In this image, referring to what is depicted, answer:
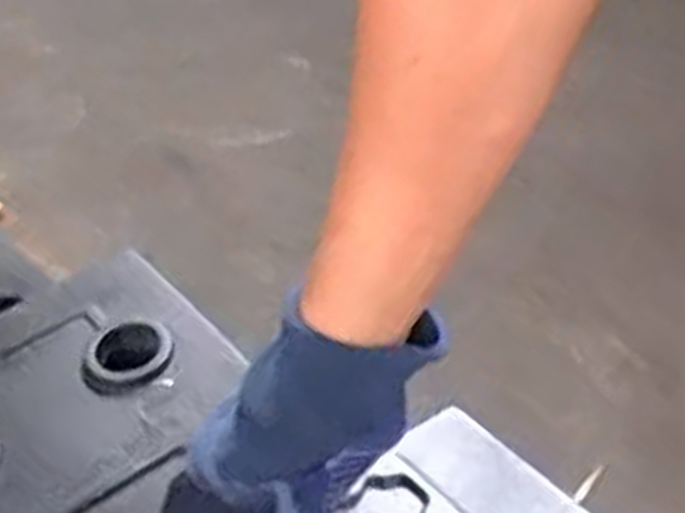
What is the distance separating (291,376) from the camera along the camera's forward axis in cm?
46.3

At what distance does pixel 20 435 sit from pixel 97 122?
743 millimetres

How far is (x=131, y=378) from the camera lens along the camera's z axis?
65.2cm

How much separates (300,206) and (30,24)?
521 millimetres

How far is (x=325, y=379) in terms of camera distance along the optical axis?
457 mm

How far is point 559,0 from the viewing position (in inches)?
15.40

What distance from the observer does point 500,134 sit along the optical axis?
413mm

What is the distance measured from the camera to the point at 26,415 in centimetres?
63.8

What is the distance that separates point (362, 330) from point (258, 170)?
858 millimetres

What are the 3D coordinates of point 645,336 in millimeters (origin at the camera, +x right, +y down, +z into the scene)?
(307, 81, 1152)

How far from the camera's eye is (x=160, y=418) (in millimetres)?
626

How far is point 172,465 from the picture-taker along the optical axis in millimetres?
601

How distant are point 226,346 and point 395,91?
28.0 cm

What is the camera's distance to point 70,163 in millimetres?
1285

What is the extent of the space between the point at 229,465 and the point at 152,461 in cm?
15.9

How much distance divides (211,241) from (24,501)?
24.67 inches

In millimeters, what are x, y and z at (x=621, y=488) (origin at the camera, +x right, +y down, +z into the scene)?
(243, 202, 986)

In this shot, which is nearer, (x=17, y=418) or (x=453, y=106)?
(x=453, y=106)

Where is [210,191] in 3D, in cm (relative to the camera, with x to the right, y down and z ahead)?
(-14.2, -7.0, 125.8)
